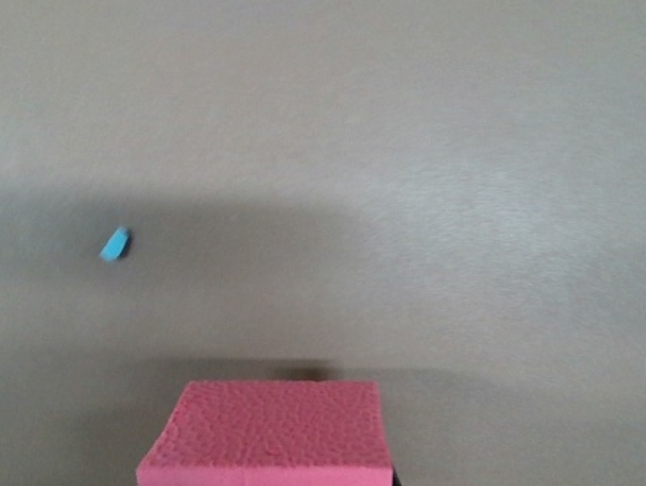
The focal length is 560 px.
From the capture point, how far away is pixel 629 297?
0.691ft

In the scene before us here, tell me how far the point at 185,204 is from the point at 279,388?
0.084m

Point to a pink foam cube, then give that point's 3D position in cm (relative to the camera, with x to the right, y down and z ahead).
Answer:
(266,485), at (-1.2, 5.2, 11.7)

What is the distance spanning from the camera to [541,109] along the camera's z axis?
209 millimetres

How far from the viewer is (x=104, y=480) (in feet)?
0.695

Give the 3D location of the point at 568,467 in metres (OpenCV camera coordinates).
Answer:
(0.095, 0.087, 0.212)

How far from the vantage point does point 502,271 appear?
0.210 meters

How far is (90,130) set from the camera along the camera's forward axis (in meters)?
0.209

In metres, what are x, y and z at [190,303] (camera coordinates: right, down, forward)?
(-0.050, 0.023, 0.210)

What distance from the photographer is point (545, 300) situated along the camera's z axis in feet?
0.691

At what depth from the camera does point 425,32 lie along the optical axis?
0.208 metres

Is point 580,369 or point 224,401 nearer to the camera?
point 224,401

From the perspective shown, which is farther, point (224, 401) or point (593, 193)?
point (593, 193)

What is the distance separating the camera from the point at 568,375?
8.31 inches

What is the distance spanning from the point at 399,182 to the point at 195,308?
0.090 m

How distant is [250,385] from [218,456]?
4.2 cm

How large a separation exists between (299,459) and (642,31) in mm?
194
